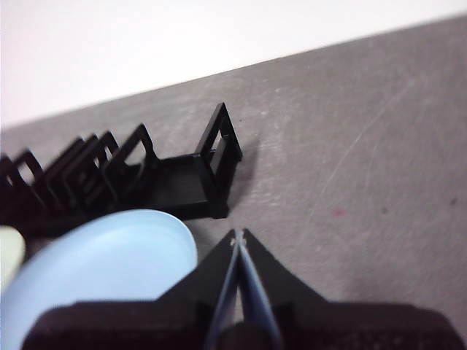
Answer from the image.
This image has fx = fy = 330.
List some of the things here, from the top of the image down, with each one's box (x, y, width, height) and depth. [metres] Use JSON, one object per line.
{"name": "black dish rack", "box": [0, 103, 242, 136], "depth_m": 0.414}
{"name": "light blue plate", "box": [1, 210, 196, 140], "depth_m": 0.339}

